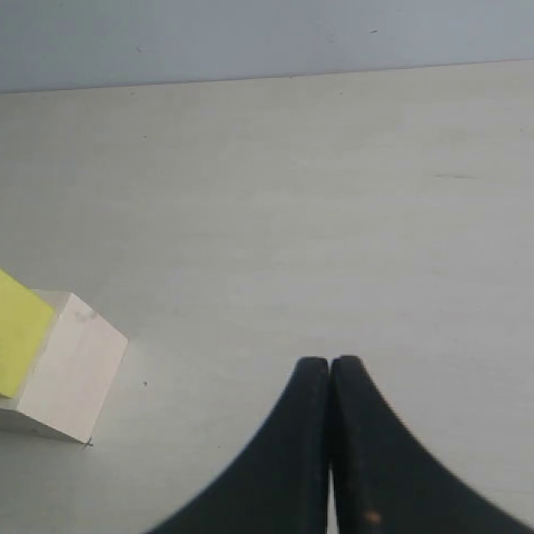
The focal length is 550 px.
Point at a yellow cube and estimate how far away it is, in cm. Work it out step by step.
Location: (9, 319)
Edges: (11, 278), (11, 396)
Apparent size = 396 - 278 = 118 px
Real size ≈ 7.0 cm
Distance = focal length * real size / apparent size = 550 * 7.0 / 118 = 32.6 cm
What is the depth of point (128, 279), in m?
0.47
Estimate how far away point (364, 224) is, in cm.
45.7
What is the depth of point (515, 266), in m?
0.41
